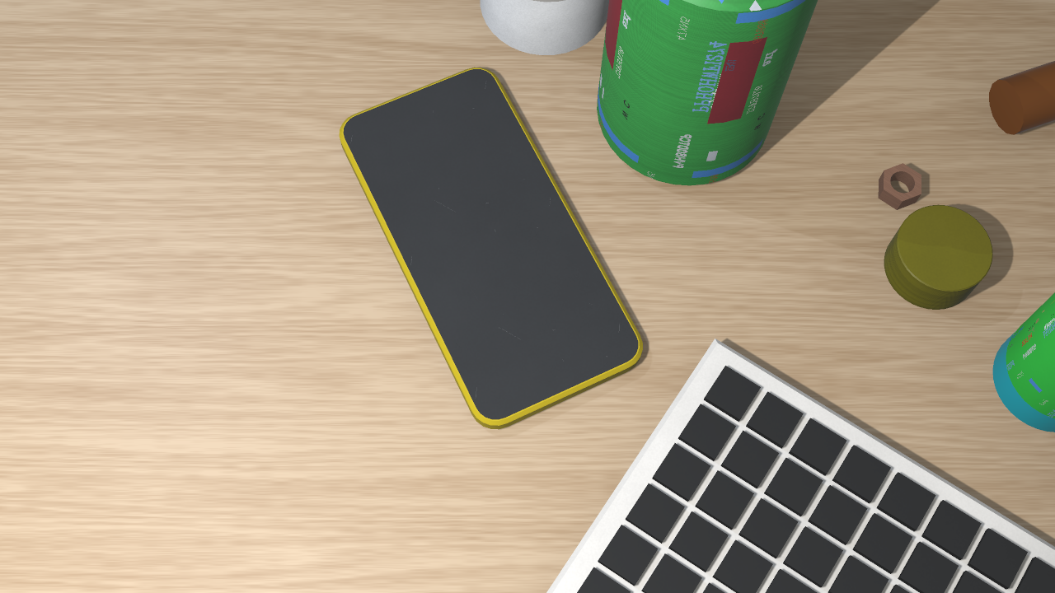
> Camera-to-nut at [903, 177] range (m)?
0.541
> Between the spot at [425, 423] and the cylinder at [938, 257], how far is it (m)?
0.217
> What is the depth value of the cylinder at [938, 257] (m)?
0.508
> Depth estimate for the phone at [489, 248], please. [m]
0.521
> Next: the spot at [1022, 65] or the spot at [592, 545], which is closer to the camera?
spot at [592, 545]
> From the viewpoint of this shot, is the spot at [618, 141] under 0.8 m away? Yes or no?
yes
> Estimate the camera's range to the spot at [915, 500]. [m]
0.473
